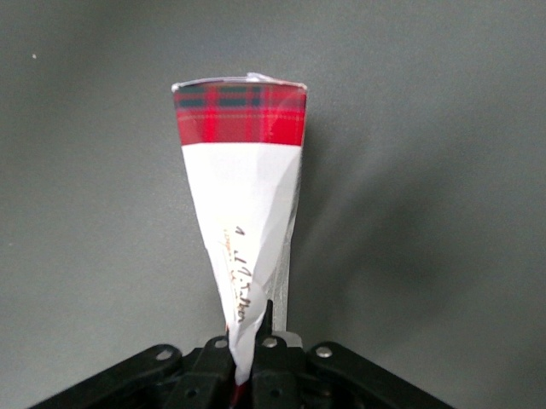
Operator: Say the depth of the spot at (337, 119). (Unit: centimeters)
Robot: approx. 19.8 centimeters
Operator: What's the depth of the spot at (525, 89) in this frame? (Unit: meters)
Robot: approx. 0.186 meters
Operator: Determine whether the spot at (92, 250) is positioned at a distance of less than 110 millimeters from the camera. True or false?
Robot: false
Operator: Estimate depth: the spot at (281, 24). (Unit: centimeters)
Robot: approx. 19.3 centimeters
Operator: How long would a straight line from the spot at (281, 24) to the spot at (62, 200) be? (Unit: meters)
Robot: approx. 0.182 meters
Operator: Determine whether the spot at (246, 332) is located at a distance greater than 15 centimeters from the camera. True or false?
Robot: false
